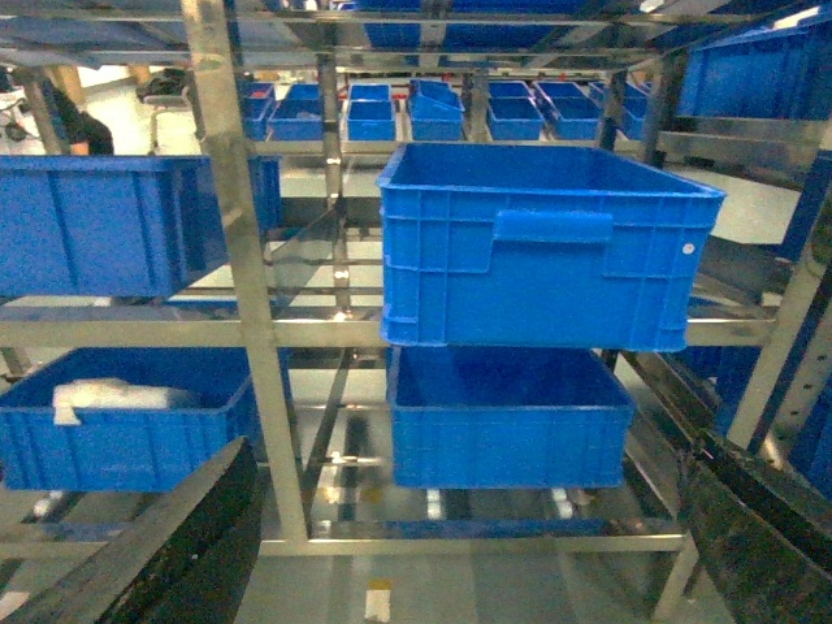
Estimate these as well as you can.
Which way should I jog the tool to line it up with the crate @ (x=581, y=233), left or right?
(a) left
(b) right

(b)

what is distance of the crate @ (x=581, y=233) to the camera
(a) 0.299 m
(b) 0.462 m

(b)

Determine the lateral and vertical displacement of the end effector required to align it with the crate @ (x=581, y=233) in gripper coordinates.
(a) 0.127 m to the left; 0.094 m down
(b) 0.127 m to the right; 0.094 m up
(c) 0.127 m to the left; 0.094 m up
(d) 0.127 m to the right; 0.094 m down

(d)

